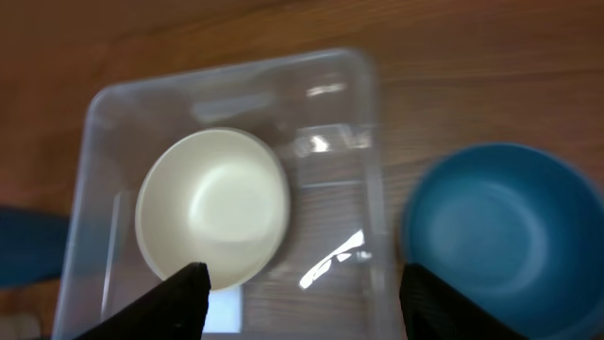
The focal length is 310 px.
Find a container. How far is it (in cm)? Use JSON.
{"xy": [327, 288], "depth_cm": 33.5}
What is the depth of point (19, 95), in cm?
52.5
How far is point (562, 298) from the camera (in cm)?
27.9
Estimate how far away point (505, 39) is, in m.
0.36
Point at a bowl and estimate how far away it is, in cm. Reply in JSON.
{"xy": [212, 203], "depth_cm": 35.9}
